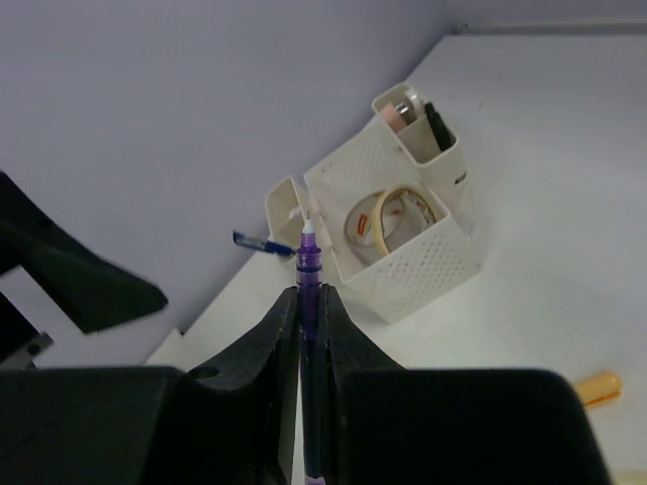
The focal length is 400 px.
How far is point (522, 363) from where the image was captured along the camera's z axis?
348 millimetres

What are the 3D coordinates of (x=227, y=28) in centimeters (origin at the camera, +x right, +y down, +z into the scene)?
(-13.2, -29.3, 53.5)

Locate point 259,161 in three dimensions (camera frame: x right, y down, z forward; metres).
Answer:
(-0.106, -0.135, 0.638)

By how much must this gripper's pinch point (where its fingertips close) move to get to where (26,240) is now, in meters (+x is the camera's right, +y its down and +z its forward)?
(-0.144, -0.021, 0.048)

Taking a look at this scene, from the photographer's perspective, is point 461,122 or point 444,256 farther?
point 461,122

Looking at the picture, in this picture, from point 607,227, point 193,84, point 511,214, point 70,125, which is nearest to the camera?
point 607,227

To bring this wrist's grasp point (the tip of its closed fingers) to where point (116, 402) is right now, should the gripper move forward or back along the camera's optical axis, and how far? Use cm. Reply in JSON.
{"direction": "back", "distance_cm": 11.7}

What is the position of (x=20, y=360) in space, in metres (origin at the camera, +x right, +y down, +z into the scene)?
(-0.159, 0.060, 0.205)

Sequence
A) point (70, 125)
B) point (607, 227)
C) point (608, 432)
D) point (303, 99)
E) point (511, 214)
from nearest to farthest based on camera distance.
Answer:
1. point (608, 432)
2. point (607, 227)
3. point (511, 214)
4. point (70, 125)
5. point (303, 99)

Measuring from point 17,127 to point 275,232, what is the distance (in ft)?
1.079

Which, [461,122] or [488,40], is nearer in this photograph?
[461,122]

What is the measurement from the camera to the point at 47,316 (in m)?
0.570

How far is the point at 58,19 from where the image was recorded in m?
0.441

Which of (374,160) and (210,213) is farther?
(210,213)

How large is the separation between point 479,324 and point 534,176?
0.183 metres

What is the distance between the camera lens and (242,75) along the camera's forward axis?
0.570 meters

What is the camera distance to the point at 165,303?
198 millimetres

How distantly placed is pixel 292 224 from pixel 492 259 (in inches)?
8.53

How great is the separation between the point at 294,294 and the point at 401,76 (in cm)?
67.7

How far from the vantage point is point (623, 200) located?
14.68 inches

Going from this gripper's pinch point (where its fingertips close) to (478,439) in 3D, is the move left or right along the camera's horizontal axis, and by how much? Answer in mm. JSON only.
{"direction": "right", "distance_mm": 17}

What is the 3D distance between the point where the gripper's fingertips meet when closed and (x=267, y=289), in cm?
46.0

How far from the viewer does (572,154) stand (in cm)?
43.0

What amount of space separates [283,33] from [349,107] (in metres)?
0.164

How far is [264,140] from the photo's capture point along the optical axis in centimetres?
62.8

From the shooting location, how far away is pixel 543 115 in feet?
1.576

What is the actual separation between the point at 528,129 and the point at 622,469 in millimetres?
364
